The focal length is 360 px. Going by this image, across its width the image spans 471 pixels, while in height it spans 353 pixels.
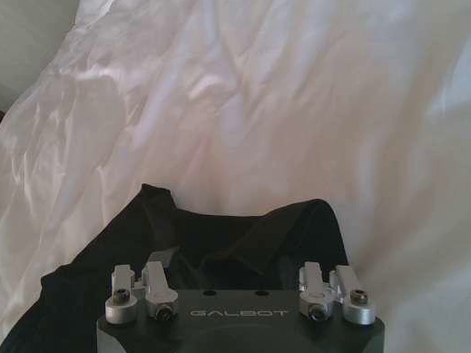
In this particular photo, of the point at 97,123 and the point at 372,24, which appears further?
the point at 97,123

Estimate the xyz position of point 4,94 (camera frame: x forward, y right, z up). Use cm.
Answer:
(290.1, -198.6, 71.2)

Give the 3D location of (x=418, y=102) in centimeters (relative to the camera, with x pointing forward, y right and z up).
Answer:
(22.0, 10.9, 4.5)

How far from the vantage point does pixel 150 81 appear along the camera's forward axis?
51.6cm

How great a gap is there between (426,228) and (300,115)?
13.3 cm

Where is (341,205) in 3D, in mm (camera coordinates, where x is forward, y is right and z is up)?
(221, 64, -18)

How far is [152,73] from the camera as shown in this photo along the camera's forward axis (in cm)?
52.0

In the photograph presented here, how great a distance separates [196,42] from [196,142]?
15.9 cm

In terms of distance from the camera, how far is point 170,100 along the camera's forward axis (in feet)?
1.406

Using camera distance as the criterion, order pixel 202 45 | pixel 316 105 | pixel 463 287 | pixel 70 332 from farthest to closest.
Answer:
pixel 202 45
pixel 70 332
pixel 316 105
pixel 463 287

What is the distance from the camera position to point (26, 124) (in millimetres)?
966

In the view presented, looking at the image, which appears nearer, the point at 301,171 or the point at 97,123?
the point at 301,171

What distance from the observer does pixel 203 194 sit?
1.015ft

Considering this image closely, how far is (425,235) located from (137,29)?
0.617 m

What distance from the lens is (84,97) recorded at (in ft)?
2.264

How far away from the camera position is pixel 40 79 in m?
1.313

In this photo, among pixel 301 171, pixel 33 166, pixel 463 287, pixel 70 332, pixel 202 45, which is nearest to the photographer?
pixel 463 287

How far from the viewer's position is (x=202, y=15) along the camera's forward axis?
45.9 centimetres

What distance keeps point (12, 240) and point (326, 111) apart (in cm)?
52.7

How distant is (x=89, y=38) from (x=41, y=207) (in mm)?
668

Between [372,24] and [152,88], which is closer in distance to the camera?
[372,24]

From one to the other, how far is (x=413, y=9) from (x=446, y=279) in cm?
18.6

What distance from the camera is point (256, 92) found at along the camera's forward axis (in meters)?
0.335
